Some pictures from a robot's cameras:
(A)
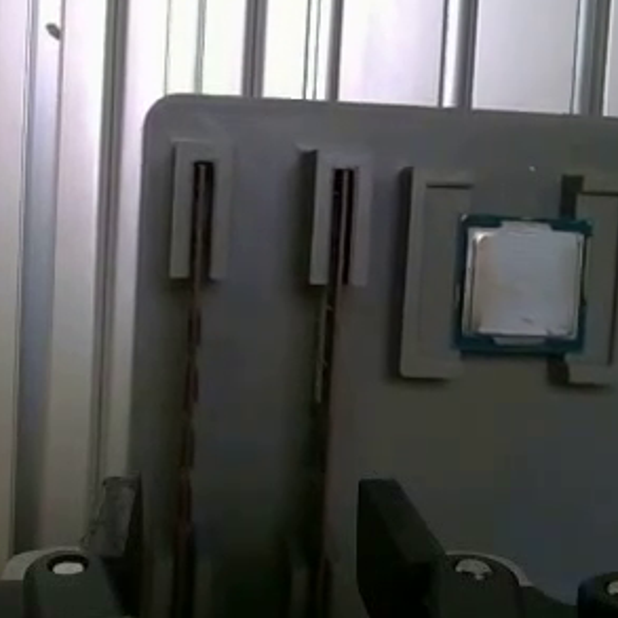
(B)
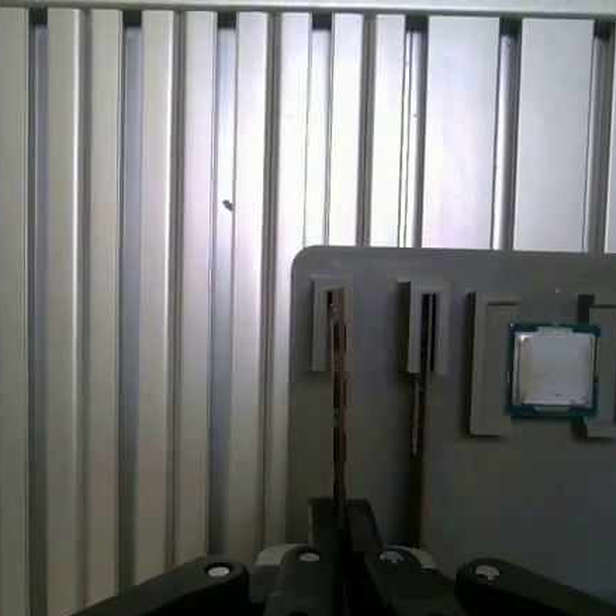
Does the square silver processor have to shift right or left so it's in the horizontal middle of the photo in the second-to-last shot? left
